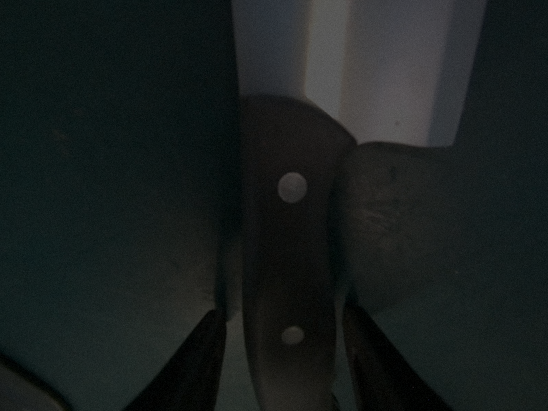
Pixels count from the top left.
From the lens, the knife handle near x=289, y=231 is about 0.070 m away.
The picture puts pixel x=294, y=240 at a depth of 0.071 m.
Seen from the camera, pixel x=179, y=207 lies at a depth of 0.082 m.
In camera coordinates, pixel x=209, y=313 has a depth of 0.090 m.
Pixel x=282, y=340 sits 0.077 m from the camera.
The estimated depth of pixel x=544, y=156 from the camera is 0.073 m.
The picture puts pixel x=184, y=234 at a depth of 0.086 m.
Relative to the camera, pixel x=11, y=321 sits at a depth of 0.101 m.
